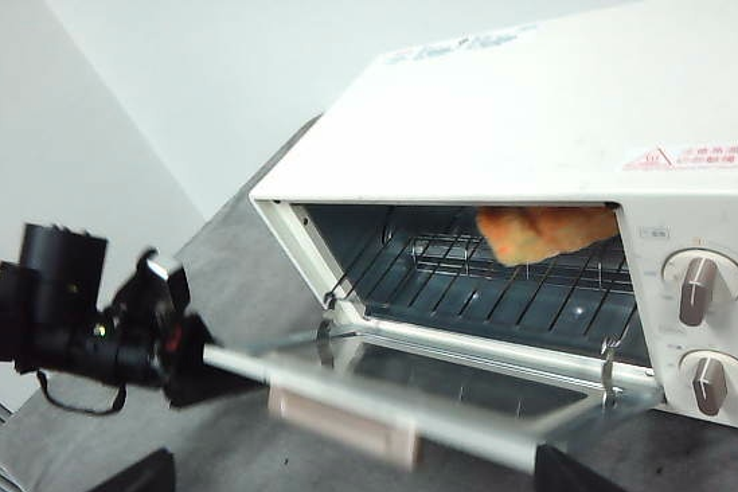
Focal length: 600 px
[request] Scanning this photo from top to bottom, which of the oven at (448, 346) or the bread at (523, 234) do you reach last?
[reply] the oven
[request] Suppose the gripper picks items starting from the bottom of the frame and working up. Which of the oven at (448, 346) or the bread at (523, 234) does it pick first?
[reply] the oven
